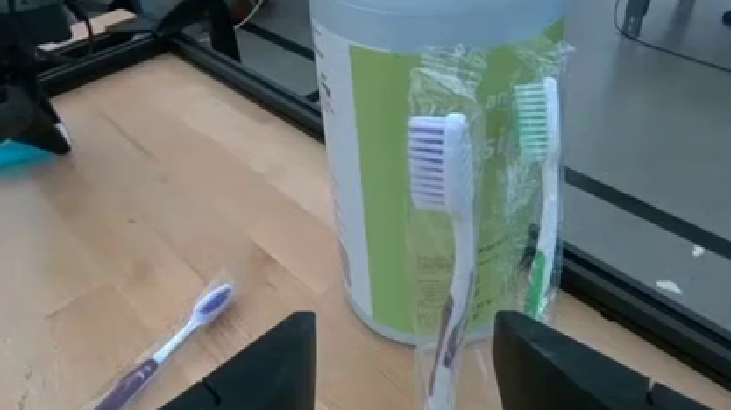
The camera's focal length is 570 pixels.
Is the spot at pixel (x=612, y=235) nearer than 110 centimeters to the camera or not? no
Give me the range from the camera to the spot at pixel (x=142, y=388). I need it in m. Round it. 0.31 meters
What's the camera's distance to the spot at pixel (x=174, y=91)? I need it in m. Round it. 0.59 meters
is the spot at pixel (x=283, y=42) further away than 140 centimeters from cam yes
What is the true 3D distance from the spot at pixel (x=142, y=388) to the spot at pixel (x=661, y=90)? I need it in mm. 2296 millimeters
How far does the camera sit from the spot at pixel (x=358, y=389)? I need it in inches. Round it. 12 inches
